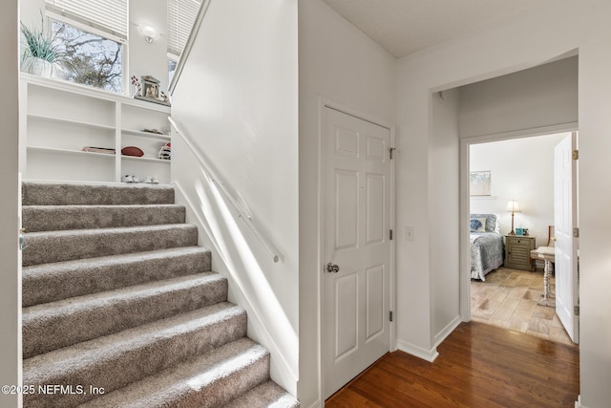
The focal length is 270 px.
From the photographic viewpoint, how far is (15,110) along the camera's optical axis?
0.75m

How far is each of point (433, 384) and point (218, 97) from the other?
2.98 meters

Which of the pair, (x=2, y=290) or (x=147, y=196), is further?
(x=147, y=196)

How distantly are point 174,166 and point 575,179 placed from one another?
164 inches

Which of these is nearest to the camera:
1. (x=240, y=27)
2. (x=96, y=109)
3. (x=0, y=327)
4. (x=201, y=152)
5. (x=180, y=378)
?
(x=0, y=327)

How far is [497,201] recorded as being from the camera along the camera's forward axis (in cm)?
634

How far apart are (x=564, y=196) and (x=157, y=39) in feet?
19.7

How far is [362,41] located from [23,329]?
2877 millimetres

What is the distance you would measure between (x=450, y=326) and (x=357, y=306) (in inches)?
59.4

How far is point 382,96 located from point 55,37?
172 inches

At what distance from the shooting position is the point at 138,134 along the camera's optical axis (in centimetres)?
407

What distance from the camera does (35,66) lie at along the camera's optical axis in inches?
127

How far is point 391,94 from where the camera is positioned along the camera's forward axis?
2.64 m

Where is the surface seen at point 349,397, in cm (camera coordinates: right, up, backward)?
(33, -142, -201)

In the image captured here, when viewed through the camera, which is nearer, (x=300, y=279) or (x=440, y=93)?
(x=300, y=279)

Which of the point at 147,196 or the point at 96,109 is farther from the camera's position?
the point at 96,109

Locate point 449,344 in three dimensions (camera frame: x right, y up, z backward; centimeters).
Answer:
(145, -142, -276)

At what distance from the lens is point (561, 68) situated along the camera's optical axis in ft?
8.72

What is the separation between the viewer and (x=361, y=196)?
2.29m

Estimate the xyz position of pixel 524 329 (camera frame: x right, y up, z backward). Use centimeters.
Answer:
(243, -139, -303)

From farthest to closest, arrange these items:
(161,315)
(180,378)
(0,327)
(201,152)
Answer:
1. (201,152)
2. (161,315)
3. (180,378)
4. (0,327)

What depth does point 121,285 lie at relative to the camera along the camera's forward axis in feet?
6.32

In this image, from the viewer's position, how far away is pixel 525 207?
234 inches
